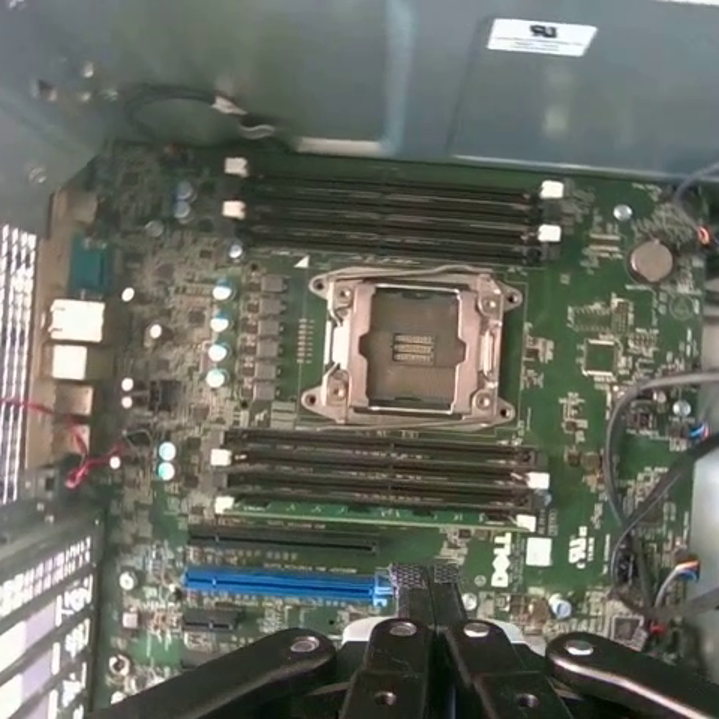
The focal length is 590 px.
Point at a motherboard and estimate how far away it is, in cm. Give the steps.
Position in the image: (373, 355)
Edges: (95, 425), (616, 391)
Span in pixels = √((616 - 95)² + (425 - 391)²) = 522 px
Real span ≈ 25.5 cm
Depth = focal length × real span / span in pixels = 590 × 25.5 / 522 = 28.8 cm
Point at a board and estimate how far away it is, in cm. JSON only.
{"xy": [593, 328], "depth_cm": 29.2}
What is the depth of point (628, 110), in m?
0.23
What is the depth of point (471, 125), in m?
0.25
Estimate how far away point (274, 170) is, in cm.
28.7
